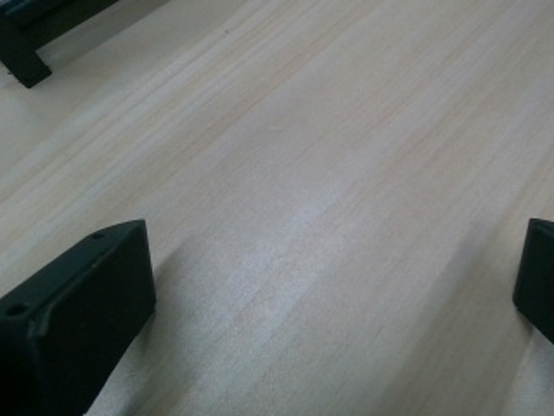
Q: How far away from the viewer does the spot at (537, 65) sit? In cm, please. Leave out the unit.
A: 17.4
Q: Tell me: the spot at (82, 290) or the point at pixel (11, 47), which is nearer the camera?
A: spot at (82, 290)
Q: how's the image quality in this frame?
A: It's a bit soft and grainy, with a mild glare near the middle.
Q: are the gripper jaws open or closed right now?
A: Open, with a wide gap
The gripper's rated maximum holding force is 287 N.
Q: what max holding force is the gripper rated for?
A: The gripper is rated for a maximum holding force of 287 N.
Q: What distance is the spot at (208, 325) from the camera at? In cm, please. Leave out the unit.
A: 13.0
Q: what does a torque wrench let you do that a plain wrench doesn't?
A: It lets you tighten a fastener to a specific set torque.
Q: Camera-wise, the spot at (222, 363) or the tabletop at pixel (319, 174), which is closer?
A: spot at (222, 363)
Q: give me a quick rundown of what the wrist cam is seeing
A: A pale wood-grain surface fills most of the view, with a dark gripper finger at the left edge and another at the right. Part of a dark object with a leg-like piece shows in the top left corner. There is nothing between the fingers except the bare surface.
